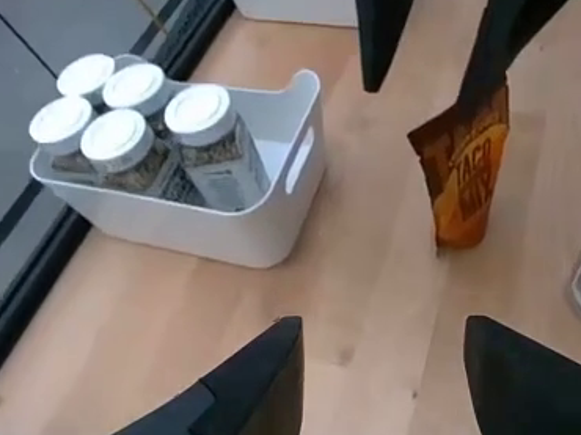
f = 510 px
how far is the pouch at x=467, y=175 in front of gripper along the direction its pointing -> 21.4 centimetres
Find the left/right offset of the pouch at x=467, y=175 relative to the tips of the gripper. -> right: 7.1 centimetres
